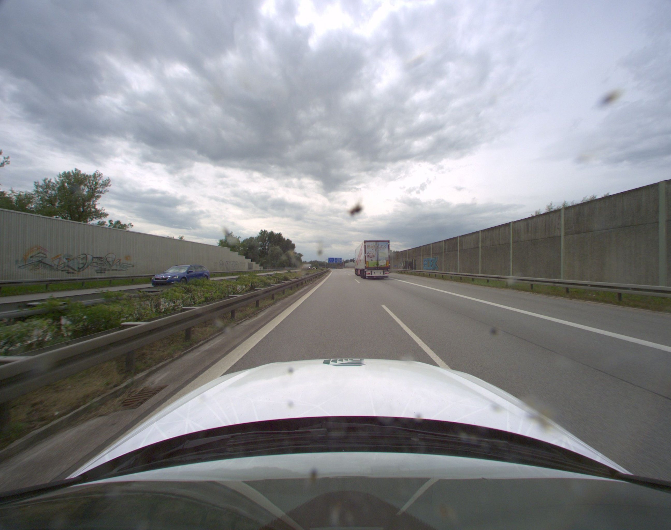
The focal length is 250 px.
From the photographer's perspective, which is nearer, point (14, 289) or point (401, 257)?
point (14, 289)

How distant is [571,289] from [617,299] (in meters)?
2.79

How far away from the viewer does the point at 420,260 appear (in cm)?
3764

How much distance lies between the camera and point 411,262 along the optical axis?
42499 millimetres

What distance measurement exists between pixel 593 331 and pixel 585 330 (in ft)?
0.36

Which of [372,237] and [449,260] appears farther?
[449,260]

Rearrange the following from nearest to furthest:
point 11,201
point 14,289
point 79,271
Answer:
point 14,289, point 79,271, point 11,201

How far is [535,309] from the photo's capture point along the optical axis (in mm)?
7728

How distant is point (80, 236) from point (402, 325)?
2324 cm

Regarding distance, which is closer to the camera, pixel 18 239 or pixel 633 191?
pixel 633 191

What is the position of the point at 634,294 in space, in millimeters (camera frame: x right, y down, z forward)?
(10487, 1101, 8933)

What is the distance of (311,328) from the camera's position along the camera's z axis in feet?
20.0

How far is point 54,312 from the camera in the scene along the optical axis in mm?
3626

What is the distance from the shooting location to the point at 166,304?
199 inches

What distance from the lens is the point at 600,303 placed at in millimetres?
8841

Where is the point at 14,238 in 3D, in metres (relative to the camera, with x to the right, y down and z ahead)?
(-18.25, -1.40, 14.08)

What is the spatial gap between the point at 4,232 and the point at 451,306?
2285 centimetres

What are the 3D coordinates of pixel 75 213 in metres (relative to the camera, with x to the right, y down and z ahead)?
(-44.27, -8.20, 41.95)

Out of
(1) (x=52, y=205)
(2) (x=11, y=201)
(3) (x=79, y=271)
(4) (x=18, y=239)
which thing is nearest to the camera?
(4) (x=18, y=239)

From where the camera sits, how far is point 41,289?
14288 mm

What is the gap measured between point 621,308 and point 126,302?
12.9 metres

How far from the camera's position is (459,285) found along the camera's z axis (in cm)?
1694

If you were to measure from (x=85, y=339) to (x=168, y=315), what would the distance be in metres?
1.49
